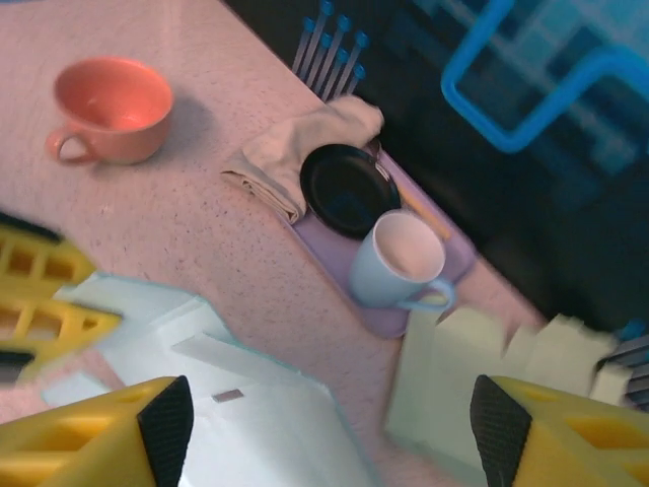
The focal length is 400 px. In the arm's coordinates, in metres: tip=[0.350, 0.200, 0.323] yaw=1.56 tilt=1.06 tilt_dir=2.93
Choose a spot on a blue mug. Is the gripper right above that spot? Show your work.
Blue mug: pixel (400, 259)
Where the gripper would land: (254, 446)
Offset right in the picture ≈ 0.167 m
Offset up in the picture ≈ 0.207 m
Picture right, in the arm's axes = (cos(yaw), sin(yaw)) = (cos(1.56), sin(1.56)) = (0.011, 1.000)
Picture up, in the arm's axes = (-sin(yaw), cos(yaw)) = (-1.000, 0.011)
Move = offset right × picture right + offset up × picture up = 0.167 × (0.011, 1.000) + 0.207 × (-1.000, 0.011) = (-0.205, 0.169) m
Target = tip + move = (0.350, 0.200) + (-0.205, 0.169) = (0.145, 0.369) m
Length of the move = √((-0.205)² + 0.169²) = 0.266 m
Lined up (within 0.02 m)? 0.266 ≥ 0.02, so no
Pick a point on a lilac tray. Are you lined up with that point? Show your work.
Lilac tray: pixel (332, 251)
Where the gripper would land: (254, 446)
Offset right in the picture ≈ 0.110 m
Offset up in the picture ≈ 0.247 m
Picture right, in the arm's axes = (cos(yaw), sin(yaw)) = (cos(1.56), sin(1.56)) = (0.011, 1.000)
Picture up, in the arm's axes = (-sin(yaw), cos(yaw)) = (-1.000, 0.011)
Move = offset right × picture right + offset up × picture up = 0.110 × (0.011, 1.000) + 0.247 × (-1.000, 0.011) = (-0.246, 0.113) m
Target = tip + move = (0.350, 0.200) + (-0.246, 0.113) = (0.104, 0.313) m
Length of the move = √((-0.246)² + 0.113²) = 0.271 m
Lined up (within 0.02 m)? 0.271 ≥ 0.02, so no
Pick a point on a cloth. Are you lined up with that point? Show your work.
Cloth: pixel (267, 164)
Where the gripper would land: (254, 446)
Offset right in the picture ≈ 0.015 m
Offset up in the picture ≈ 0.343 m
Picture right, in the arm's axes = (cos(yaw), sin(yaw)) = (cos(1.56), sin(1.56)) = (0.011, 1.000)
Picture up, in the arm's axes = (-sin(yaw), cos(yaw)) = (-1.000, 0.011)
Move = offset right × picture right + offset up × picture up = 0.015 × (0.011, 1.000) + 0.343 × (-1.000, 0.011) = (-0.343, 0.019) m
Target = tip + move = (0.350, 0.200) + (-0.343, 0.019) = (0.007, 0.219) m
Length of the move = √((-0.343)² + 0.019²) = 0.344 m
Lined up (within 0.02 m)? 0.344 ≥ 0.02, so no
